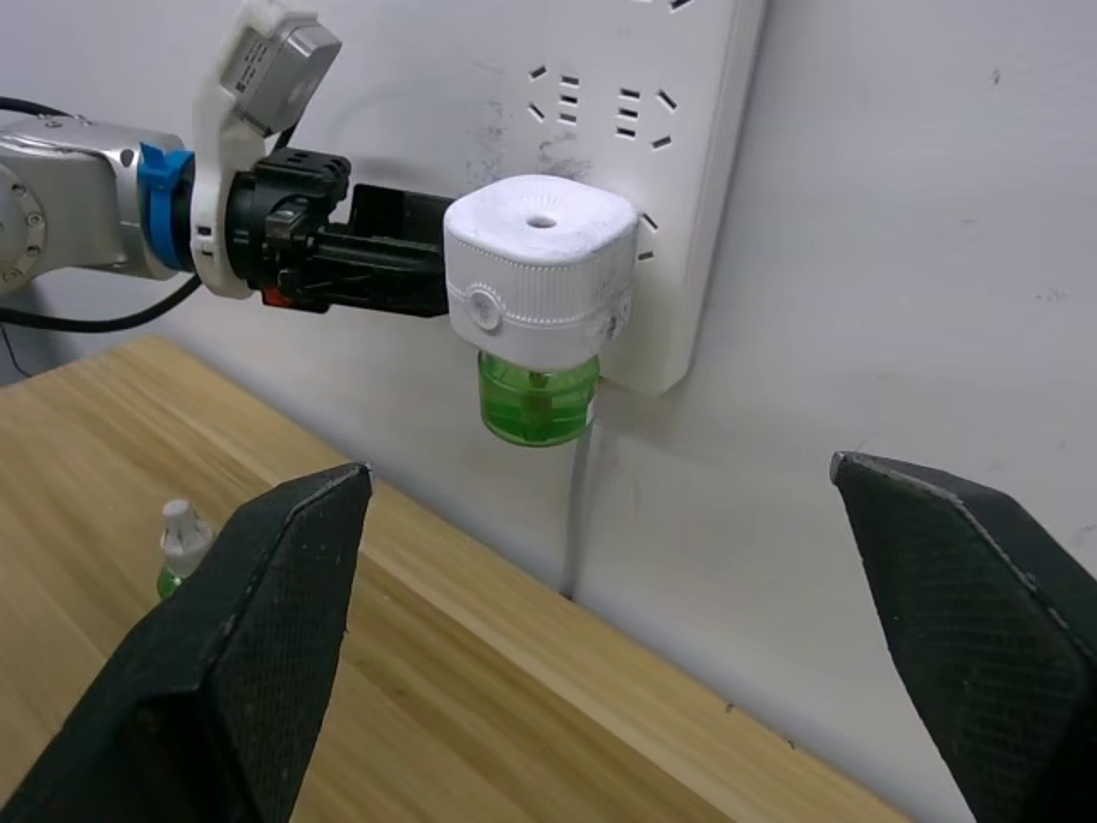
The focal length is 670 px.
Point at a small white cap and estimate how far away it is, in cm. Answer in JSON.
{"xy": [539, 247], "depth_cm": 19.0}
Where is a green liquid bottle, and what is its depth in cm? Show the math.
Pixel: (535, 410)
Opposite edges: (482, 398), (591, 404)
Apparent span = sqrt((591 - 482)**2 + (404 - 398)**2) = 109 px
Actual span ~ 3.9 cm
Depth = focal length * actual span / apparent span = 670 * 3.9 / 109 = 24.0 cm
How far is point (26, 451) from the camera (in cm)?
46.4
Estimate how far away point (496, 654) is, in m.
0.362
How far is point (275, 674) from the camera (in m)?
0.068
